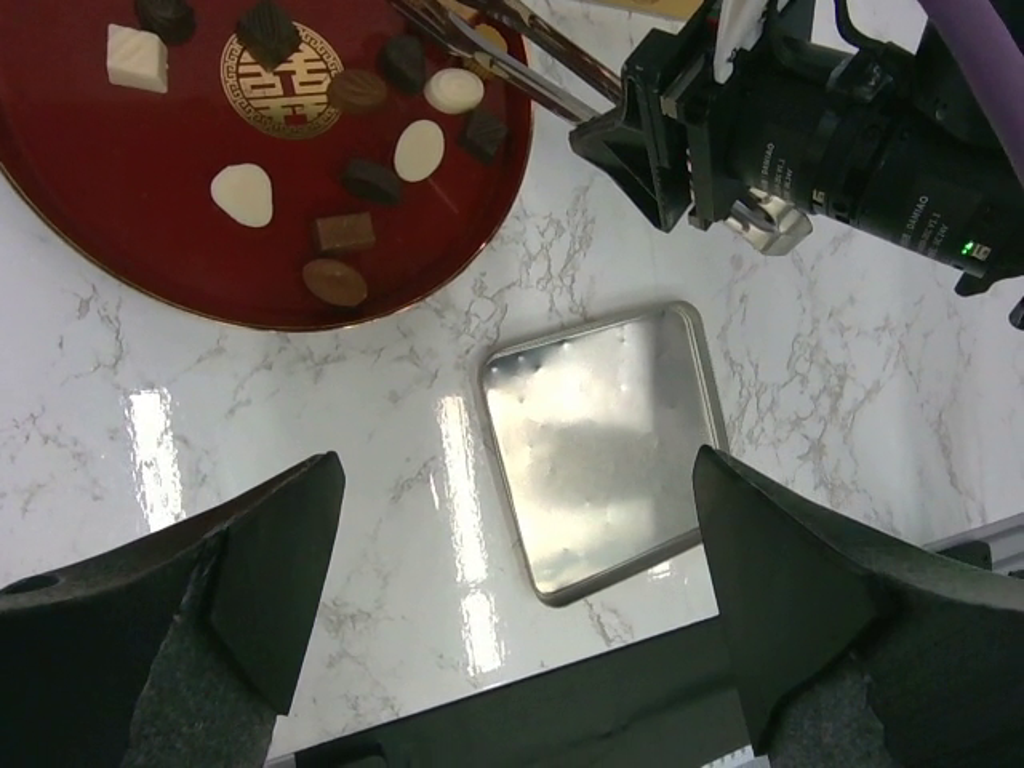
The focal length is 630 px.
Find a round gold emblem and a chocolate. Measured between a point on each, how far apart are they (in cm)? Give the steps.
Round gold emblem: at (282, 103), depth ≈ 36.7 cm
Chocolate: at (368, 180), depth ≈ 36.5 cm
Gap across the image ≈ 7.0 cm
Depth gap = 36.7 − 36.5 = 0.2 cm
Distance = √(gap across the image² + depth gap²) = √(7.0² + 0.2²) = 7.0 cm
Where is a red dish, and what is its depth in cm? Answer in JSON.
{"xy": [116, 164], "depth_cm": 33.5}
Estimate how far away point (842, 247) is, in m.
0.553
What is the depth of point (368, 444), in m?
0.393
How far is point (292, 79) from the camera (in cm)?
36.9
